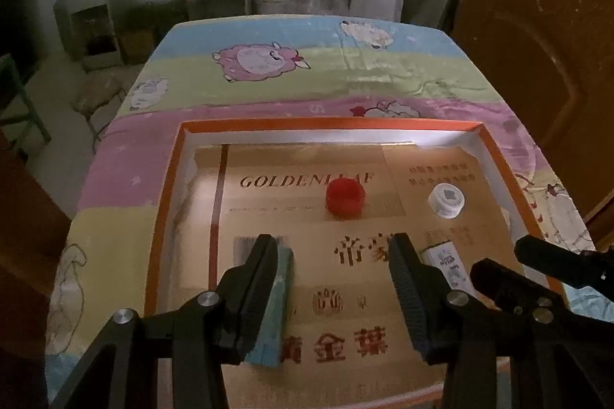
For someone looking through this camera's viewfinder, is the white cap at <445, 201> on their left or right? right
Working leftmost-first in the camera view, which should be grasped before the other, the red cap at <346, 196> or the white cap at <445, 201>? the red cap
